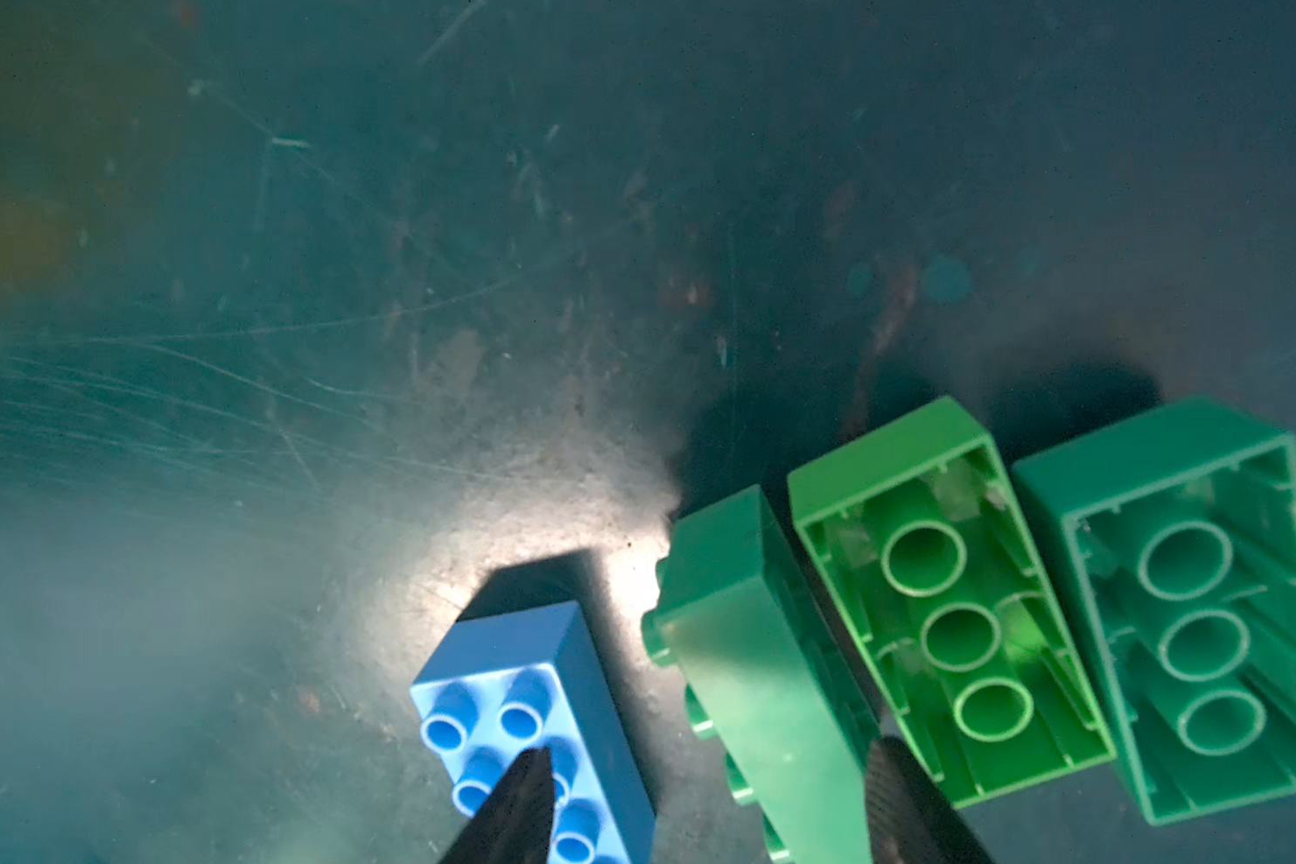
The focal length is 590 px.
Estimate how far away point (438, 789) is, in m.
0.153
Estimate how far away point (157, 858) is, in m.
0.173
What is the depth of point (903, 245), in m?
0.099
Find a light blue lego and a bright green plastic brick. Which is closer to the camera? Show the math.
Light blue lego: pixel (507, 691), depth ≈ 11.5 cm
Bright green plastic brick: pixel (1166, 505), depth ≈ 9.0 cm
Compare the depths: 9.0 < 11.5
Answer: bright green plastic brick
